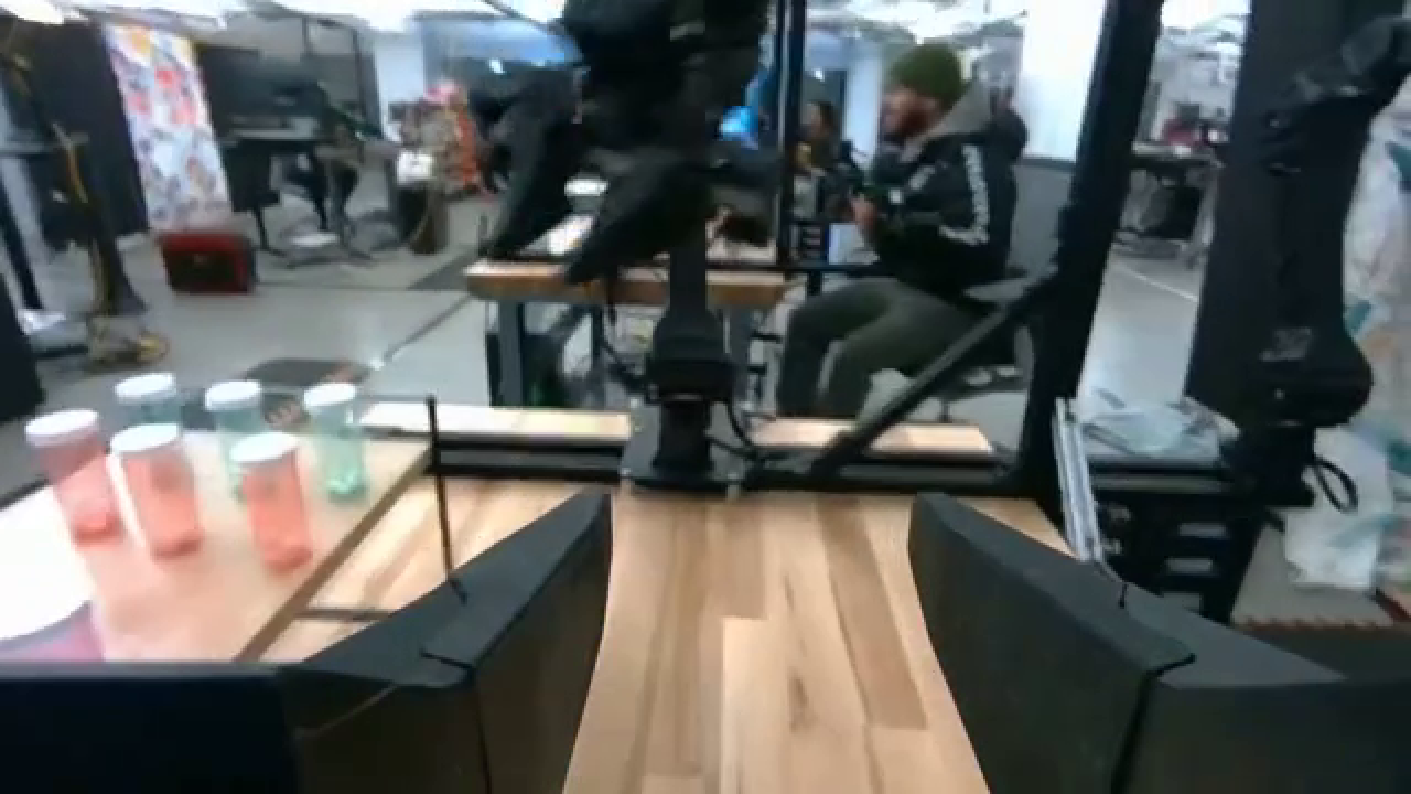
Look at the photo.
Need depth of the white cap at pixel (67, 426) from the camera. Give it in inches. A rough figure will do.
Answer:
About 13 inches from the camera.
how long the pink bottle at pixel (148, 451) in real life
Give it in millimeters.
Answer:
62 millimeters end to end.
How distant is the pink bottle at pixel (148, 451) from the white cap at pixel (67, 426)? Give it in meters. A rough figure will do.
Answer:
That's roughly 0.05 meters.
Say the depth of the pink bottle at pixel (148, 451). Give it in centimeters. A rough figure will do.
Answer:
Around 32 centimeters.
